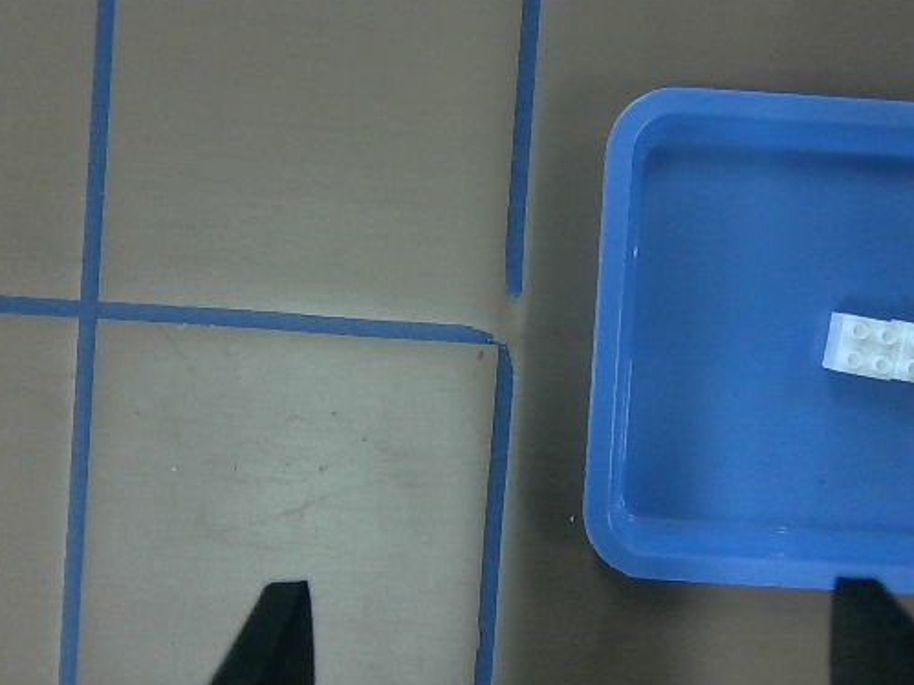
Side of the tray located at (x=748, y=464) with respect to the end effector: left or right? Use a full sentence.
To grasp the tray, the jaws have to slide right.
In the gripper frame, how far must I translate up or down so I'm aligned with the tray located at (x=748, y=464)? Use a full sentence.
In the gripper's frame, the vertical correction needed to align with the tray located at (x=748, y=464) is 8.4 cm down.
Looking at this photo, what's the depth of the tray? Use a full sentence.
By my estimate, the tray is 49.3 cm from the camera.
